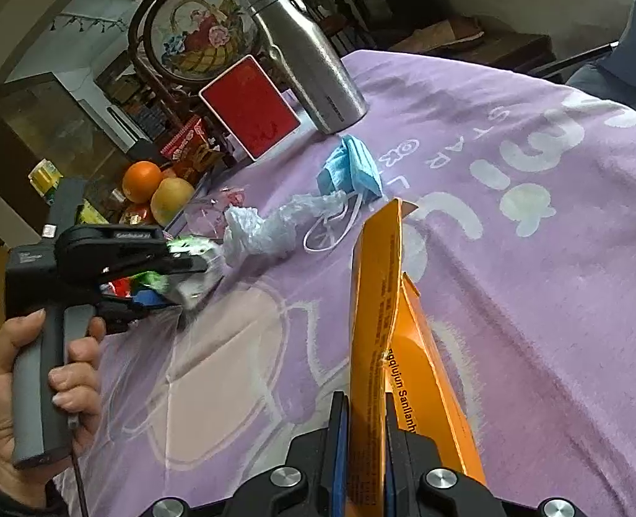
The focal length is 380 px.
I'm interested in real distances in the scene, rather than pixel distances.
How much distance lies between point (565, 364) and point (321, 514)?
0.117 metres

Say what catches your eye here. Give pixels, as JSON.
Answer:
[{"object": "flat orange packet", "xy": [393, 333]}]

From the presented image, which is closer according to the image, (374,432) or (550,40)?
(374,432)

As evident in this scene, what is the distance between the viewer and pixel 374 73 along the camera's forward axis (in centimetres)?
54.0

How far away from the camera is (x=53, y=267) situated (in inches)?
8.30

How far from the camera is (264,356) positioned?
0.244 metres

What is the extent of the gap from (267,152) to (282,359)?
1.344 ft

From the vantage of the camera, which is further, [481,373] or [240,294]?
[240,294]

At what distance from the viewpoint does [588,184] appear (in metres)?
0.174

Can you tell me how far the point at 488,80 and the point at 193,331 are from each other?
1.193 ft

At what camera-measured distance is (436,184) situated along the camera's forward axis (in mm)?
261

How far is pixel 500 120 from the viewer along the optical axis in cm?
26.3

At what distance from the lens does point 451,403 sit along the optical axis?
0.371 feet

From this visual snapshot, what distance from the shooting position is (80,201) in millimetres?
267

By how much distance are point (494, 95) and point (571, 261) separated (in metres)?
0.205

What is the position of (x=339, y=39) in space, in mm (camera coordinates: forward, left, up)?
(2466, -105, 1617)

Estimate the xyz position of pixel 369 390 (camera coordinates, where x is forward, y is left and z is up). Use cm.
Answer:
(9.9, -1.4, -3.6)

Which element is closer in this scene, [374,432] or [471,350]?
[374,432]
